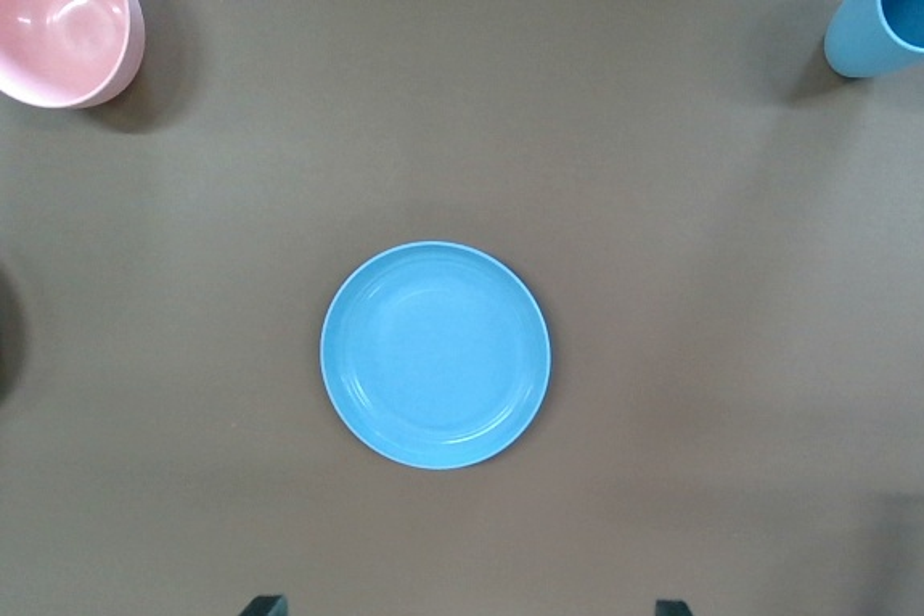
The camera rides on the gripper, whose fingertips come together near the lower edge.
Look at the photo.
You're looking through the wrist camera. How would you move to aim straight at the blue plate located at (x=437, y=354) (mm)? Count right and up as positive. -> -57, 44
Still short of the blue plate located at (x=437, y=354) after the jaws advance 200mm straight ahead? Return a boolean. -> True
